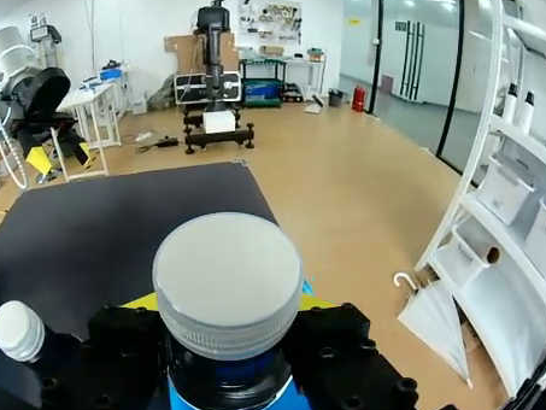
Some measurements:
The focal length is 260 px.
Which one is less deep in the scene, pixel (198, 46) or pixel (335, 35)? The closer one is pixel (198, 46).
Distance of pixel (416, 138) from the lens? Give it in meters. Depth: 3.21 m.
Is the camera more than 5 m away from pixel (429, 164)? no
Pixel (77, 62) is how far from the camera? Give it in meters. The depth is 2.68 m.
